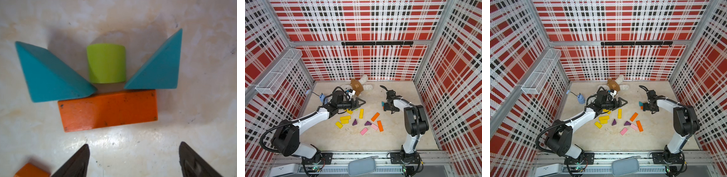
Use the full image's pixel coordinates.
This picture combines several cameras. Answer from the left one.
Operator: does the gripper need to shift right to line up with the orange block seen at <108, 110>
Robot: No
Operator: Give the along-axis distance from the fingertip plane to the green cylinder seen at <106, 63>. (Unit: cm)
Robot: 3 cm
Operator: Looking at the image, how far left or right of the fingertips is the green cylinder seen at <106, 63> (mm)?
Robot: Left: 22 mm
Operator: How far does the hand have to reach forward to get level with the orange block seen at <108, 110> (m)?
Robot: 0.02 m
